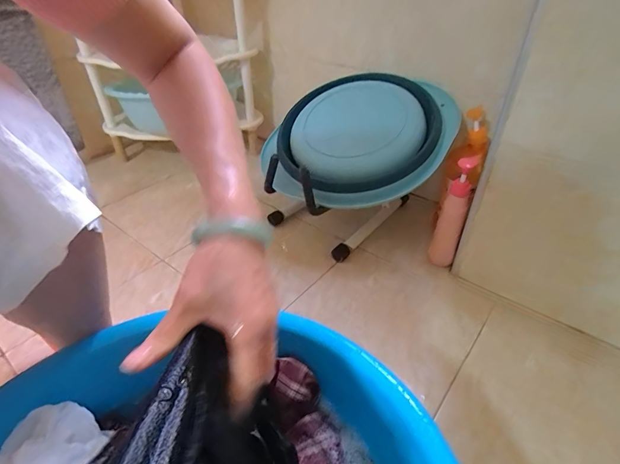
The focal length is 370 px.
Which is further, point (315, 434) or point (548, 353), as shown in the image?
point (548, 353)

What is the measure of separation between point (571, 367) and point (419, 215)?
437 millimetres

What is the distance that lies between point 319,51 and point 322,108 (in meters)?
0.271

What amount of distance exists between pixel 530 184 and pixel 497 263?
0.659ft

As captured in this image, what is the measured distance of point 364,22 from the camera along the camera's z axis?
2.735ft

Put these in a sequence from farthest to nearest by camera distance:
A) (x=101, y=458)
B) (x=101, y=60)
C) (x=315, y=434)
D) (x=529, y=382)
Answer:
(x=101, y=60) > (x=529, y=382) > (x=315, y=434) > (x=101, y=458)

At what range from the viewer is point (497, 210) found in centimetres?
67.2

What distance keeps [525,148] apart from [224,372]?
0.533m

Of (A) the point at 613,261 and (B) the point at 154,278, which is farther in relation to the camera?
(B) the point at 154,278

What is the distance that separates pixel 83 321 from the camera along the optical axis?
41.1 cm

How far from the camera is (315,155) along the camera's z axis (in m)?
0.734

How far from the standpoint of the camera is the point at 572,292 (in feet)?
2.160

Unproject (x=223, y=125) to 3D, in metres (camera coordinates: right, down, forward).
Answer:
(-0.079, -0.097, 0.333)

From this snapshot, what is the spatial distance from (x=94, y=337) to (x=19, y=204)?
253mm

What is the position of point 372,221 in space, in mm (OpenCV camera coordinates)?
(154, -27, 900)

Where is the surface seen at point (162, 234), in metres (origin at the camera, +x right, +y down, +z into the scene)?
(-0.353, 0.005, 0.876)

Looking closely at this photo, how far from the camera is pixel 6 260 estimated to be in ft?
0.848

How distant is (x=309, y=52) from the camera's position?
978 millimetres

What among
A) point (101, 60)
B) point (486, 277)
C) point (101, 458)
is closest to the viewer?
point (101, 458)

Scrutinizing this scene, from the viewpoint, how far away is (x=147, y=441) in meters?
0.188

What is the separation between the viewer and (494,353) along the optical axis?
1.965 feet

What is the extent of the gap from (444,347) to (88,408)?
1.663ft

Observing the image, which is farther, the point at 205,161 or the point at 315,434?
the point at 315,434
